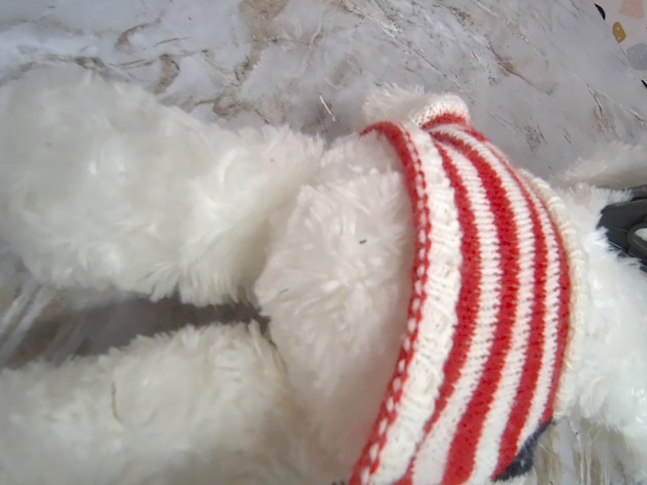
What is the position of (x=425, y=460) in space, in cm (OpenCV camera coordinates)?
(2.6, 5.3, 9.7)

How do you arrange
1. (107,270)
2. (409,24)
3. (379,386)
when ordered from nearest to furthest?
(379,386), (107,270), (409,24)

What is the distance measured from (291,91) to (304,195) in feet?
0.489

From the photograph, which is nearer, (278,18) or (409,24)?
(278,18)

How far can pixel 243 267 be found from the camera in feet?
0.420

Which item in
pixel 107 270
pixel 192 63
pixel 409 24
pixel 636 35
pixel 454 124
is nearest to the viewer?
pixel 107 270

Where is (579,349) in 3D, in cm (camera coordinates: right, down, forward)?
(8.5, 3.3, 12.4)

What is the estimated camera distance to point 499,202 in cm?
11.5

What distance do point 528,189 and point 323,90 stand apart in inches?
6.50

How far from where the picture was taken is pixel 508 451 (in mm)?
110

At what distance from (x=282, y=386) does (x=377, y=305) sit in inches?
1.35

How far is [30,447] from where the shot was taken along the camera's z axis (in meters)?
0.093

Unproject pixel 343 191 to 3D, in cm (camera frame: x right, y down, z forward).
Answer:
(0.6, -1.3, 11.5)

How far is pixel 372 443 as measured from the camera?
8.9 centimetres

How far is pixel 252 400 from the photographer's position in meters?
0.107

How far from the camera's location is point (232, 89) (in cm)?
23.3

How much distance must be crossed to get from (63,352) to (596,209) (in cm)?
21.9

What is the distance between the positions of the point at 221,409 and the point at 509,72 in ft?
1.236

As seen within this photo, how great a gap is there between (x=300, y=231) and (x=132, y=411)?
6.0 cm

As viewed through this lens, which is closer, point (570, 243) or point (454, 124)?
point (570, 243)

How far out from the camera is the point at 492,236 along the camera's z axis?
10.9 cm

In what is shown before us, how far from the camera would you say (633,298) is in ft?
0.495

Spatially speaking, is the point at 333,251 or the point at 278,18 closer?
the point at 333,251
